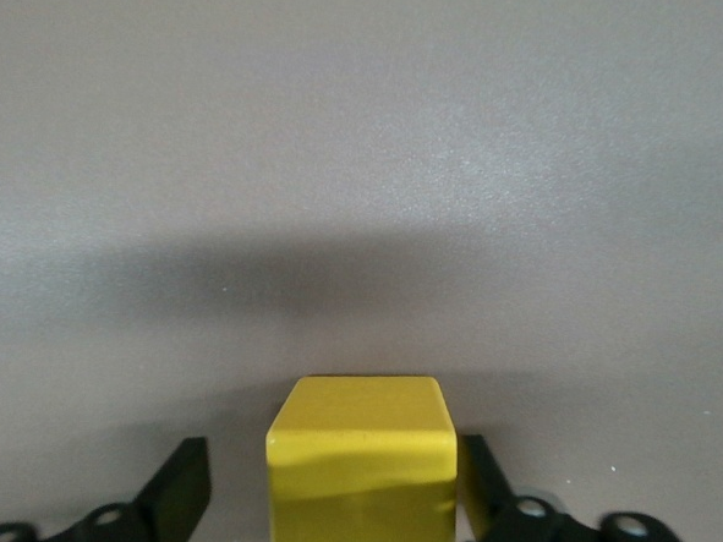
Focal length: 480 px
pixel (64, 234) camera range: 17.9 centimeters
pixel (48, 272) camera range: 18.1 centimeters
pixel (449, 275) camera range: 17.3 centimeters
pixel (662, 164) camera range: 16.6 centimeters
pixel (472, 115) camera range: 16.8 centimeters
pixel (527, 343) camera range: 17.3 centimeters
